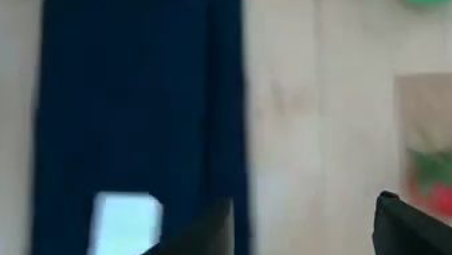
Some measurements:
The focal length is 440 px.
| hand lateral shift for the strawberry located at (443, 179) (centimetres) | right 8.0 |
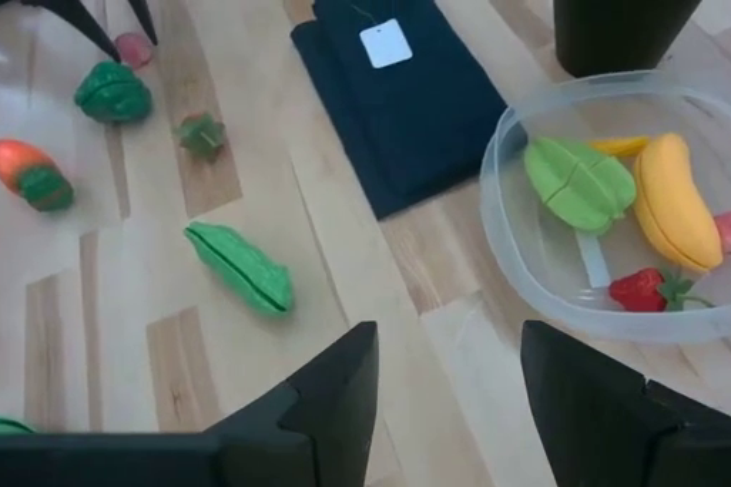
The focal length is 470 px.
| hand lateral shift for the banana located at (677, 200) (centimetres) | right 15.0 |
